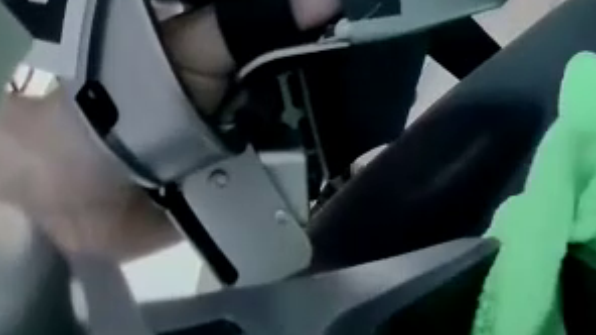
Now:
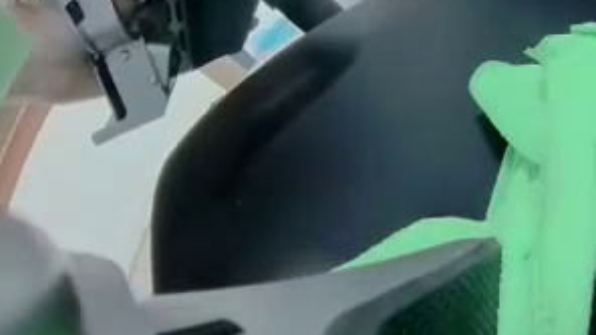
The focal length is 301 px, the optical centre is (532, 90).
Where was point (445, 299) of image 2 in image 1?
on the gripper
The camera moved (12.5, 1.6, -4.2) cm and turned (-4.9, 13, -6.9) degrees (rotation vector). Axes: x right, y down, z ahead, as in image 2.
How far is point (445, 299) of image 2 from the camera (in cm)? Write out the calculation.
Match in image 1: it moves with the camera, so can't triangulate
Estimated depth ~ 7.1 cm
